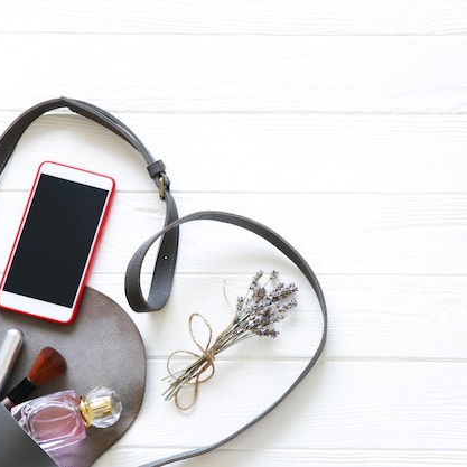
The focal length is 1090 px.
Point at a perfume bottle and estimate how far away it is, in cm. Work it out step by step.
Pixel: (66, 416)
Edge pixels: (20, 425), (121, 404)
Size in pixels = √((121 - 20)² + (425 - 404)²) = 103 px
Actual size ≈ 9.3 cm
Distance = focal length · actual size / size in pixels = 1090 · 9.3 / 103 = 98.4 cm
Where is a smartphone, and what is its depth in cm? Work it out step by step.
Pixel: (55, 242)
Edge pixels: (30, 315), (81, 169)
Size in pixels = √((81 - 30)² + (315 - 169)²) = 155 px
Actual size ≈ 14.5 cm
Distance = focal length · actual size / size in pixels = 1090 · 14.5 / 155 = 102.0 cm
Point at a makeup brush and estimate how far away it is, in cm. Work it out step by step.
Pixel: (37, 375)
Edge pixels: (5, 407), (61, 354)
Size in pixels = √((61 - 5)² + (407 - 354)²) = 77 px
Actual size ≈ 7.0 cm
Distance = focal length · actual size / size in pixels = 1090 · 7.0 / 77 = 99.1 cm
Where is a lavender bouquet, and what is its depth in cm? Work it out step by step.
Pixel: (237, 330)
Edge pixels: (164, 395), (291, 282)
Size in pixels = √((291 - 164)² + (395 - 282)²) = 170 px
Actual size ≈ 15.9 cm
Distance = focal length · actual size / size in pixels = 1090 · 15.9 / 170 = 101.9 cm
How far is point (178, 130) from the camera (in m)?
1.052
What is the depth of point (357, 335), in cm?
103.5
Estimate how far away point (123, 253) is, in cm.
104.0
